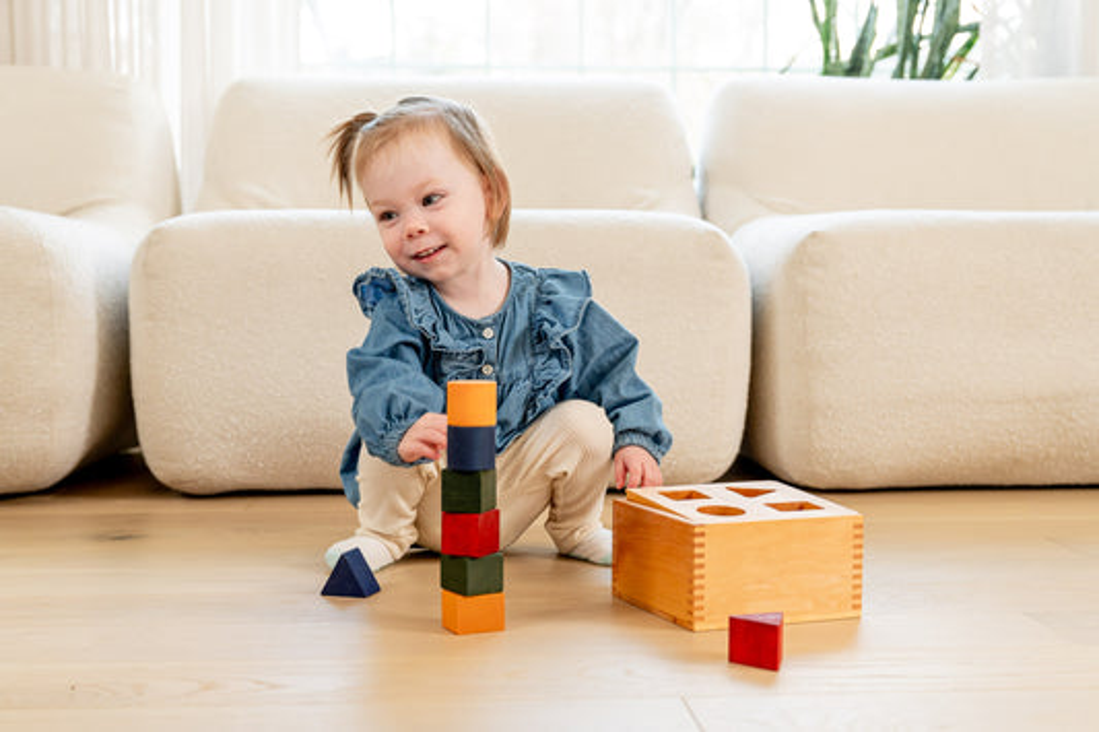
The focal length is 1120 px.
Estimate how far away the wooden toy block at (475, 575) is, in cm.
93.8
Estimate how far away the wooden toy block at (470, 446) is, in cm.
92.4
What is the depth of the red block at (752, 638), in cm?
85.7
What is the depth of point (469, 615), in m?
0.941
